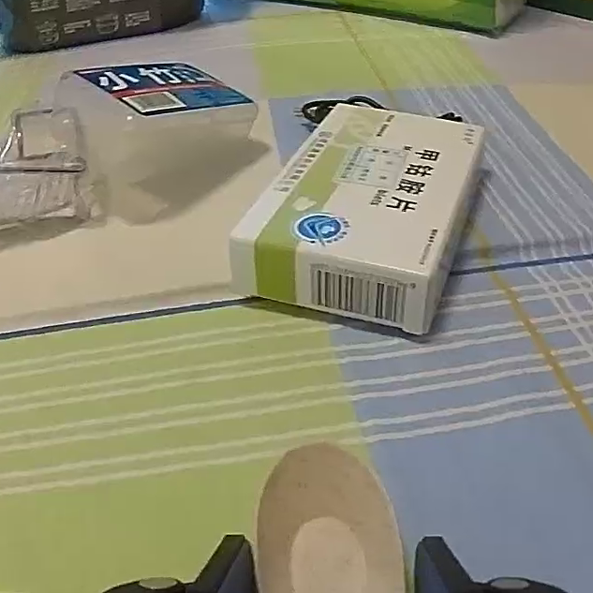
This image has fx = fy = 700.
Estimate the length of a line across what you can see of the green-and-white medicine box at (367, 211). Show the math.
Actual size ≈ 7.3 cm
Edge pixels: (267, 189), (461, 233)
Size in pixels = sqrt((461 - 267)^2 + (233 - 189)^2) = 199 px
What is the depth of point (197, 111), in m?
0.27
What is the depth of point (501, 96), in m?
0.38
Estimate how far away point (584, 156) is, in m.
0.33
